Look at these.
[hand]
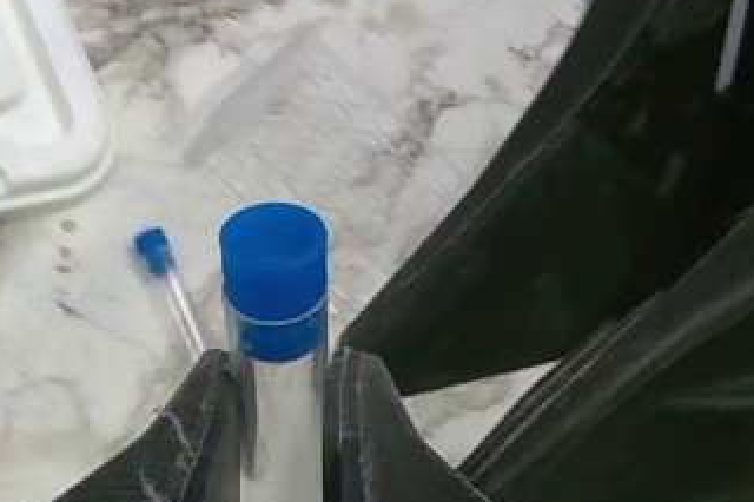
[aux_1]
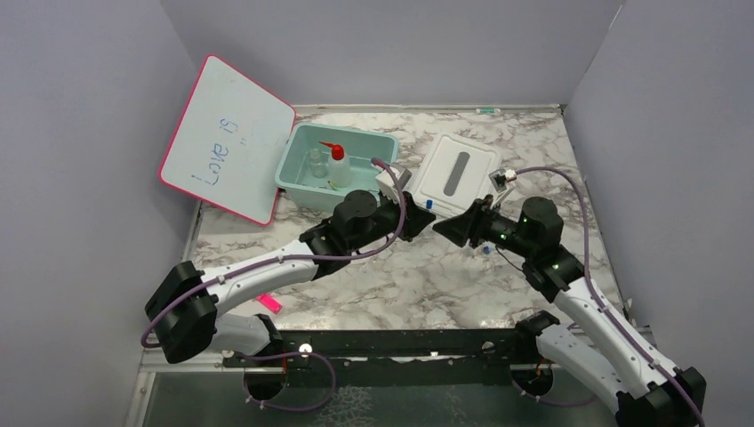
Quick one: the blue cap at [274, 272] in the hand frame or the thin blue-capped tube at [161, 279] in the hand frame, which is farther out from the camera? the thin blue-capped tube
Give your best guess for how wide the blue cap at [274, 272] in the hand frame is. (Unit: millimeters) about 12 mm
